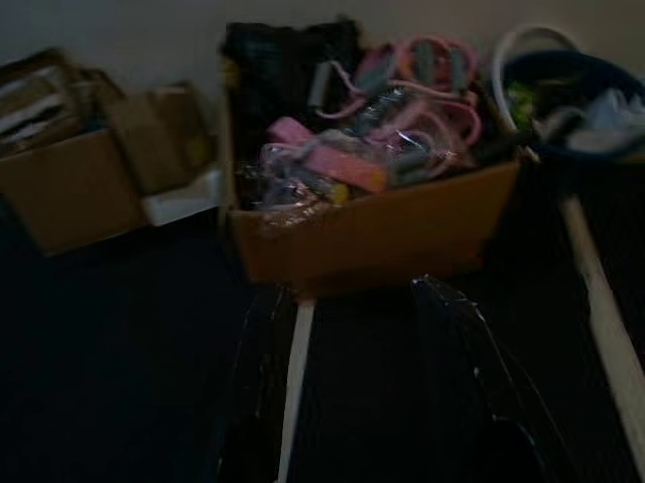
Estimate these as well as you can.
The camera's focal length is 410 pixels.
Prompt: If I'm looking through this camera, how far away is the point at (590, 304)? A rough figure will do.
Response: 88cm.

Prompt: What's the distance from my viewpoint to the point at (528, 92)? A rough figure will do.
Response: 84cm.

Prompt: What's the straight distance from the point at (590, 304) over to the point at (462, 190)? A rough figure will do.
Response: 43cm.

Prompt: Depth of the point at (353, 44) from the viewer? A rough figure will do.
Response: 87cm.

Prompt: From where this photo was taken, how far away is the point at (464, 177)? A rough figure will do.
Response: 70cm.

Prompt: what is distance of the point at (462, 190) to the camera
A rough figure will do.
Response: 72cm.

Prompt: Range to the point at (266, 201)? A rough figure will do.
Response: 70cm.

